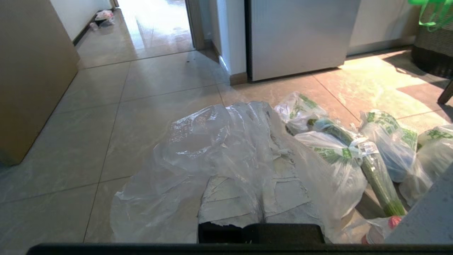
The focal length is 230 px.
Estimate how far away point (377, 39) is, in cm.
157.1
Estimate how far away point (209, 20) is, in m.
1.779
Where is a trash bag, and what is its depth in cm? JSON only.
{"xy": [394, 138], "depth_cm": 79.0}
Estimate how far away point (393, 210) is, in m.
0.700
